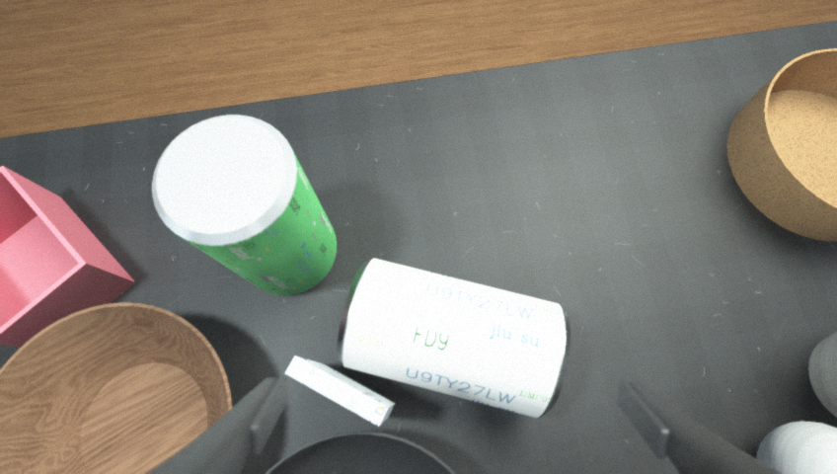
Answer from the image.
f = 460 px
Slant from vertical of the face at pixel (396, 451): 44 degrees
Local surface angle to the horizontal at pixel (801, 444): 61 degrees
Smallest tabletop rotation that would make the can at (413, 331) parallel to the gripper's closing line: 14 degrees
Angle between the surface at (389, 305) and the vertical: 85 degrees
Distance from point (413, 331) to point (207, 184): 12.3 centimetres
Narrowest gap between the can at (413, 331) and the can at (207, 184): 2.8 centimetres
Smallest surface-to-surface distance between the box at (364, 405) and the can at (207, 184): 4.9 centimetres
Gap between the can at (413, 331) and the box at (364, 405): 0.6 centimetres
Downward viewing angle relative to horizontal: 72 degrees
